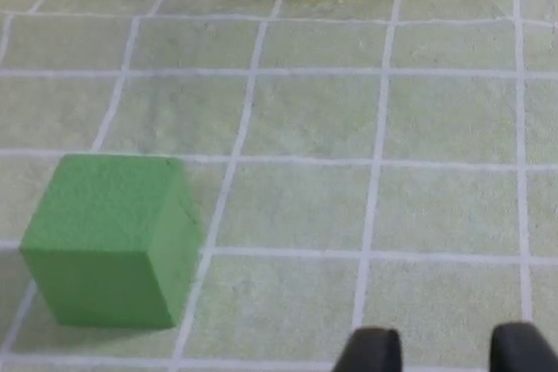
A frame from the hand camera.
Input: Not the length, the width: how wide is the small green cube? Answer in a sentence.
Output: From the image, the width of the small green cube is estimated at 5.2 cm.
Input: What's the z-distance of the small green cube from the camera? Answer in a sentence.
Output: The image puts the small green cube at a depth of 23.6 cm.
